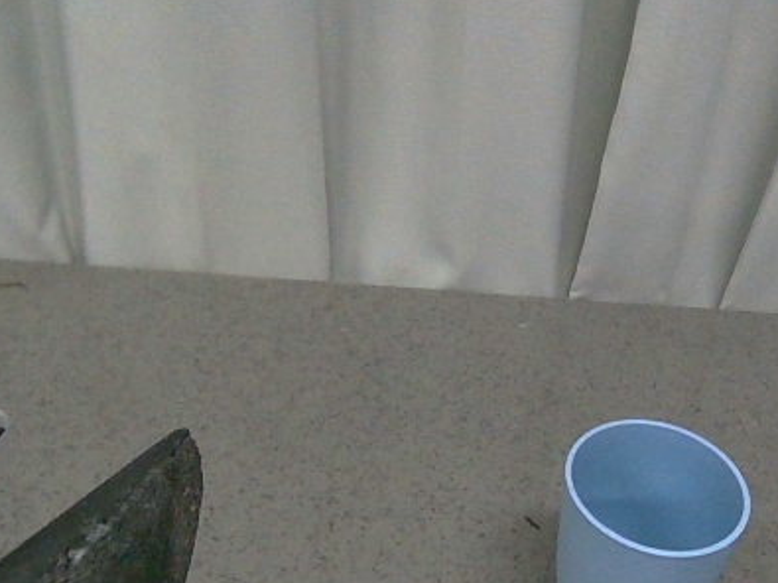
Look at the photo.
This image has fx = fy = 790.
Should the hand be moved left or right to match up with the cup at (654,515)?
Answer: right
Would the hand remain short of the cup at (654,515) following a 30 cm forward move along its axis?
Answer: Nope
